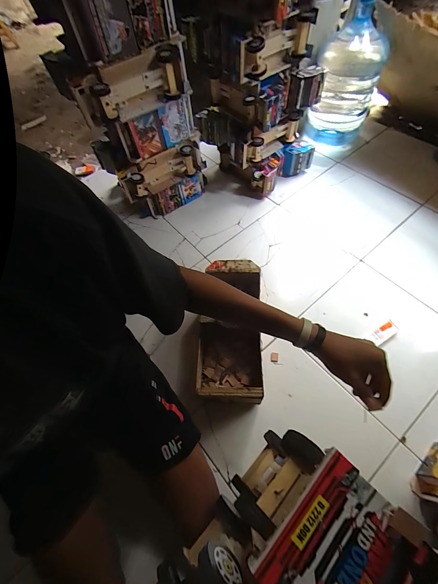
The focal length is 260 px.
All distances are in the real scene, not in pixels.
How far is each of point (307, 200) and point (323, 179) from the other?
0.532 ft

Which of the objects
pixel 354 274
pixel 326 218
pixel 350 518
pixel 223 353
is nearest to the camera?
pixel 350 518

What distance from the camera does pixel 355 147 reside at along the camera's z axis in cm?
119.8

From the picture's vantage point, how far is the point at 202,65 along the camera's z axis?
0.939 m

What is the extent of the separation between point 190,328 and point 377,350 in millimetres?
580

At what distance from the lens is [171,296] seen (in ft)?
1.133

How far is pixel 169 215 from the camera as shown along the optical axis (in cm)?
111.7

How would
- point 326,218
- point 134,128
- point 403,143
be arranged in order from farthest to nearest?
1. point 403,143
2. point 326,218
3. point 134,128

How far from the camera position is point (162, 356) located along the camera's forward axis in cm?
82.9

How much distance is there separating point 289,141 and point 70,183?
3.694 ft

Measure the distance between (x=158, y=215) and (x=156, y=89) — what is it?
1.431 feet

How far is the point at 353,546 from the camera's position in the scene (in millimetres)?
246

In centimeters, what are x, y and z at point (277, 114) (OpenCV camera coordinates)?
(19.8, -59.9, 88.3)

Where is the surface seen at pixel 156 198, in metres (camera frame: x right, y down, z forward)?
(-0.248, -0.374, 1.048)

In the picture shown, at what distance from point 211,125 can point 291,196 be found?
0.429m

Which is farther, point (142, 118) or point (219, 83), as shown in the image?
point (219, 83)

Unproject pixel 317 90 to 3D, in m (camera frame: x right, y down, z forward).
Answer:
(0.345, -0.704, 0.917)

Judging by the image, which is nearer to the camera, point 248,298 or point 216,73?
point 248,298

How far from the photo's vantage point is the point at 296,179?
3.854 ft

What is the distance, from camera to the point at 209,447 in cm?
69.2

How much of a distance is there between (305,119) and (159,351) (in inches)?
50.03

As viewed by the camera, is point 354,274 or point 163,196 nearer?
point 354,274

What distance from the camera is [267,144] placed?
107.4 cm
